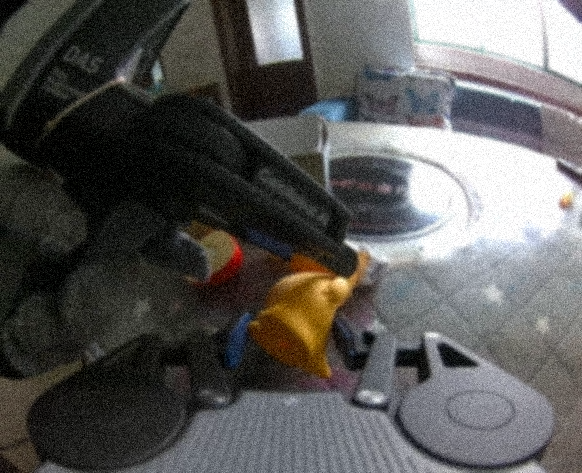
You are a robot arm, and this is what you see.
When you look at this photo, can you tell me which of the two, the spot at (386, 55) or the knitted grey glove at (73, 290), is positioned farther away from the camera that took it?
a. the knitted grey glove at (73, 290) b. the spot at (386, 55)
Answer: b. the spot at (386, 55)
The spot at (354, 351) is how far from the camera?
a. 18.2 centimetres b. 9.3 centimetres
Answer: b. 9.3 centimetres
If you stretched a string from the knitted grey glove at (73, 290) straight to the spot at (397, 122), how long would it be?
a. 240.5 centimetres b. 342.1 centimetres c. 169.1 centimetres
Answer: c. 169.1 centimetres
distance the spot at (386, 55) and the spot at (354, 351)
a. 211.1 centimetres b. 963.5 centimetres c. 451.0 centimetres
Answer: a. 211.1 centimetres
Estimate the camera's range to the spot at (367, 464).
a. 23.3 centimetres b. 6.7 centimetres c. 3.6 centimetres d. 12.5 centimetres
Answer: c. 3.6 centimetres
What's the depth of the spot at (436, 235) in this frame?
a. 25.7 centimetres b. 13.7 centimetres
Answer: a. 25.7 centimetres
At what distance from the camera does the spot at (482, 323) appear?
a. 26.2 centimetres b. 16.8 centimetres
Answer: b. 16.8 centimetres
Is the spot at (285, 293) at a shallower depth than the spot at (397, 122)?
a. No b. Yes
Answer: b. Yes
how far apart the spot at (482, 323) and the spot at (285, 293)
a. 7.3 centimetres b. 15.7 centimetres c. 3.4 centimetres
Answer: b. 15.7 centimetres
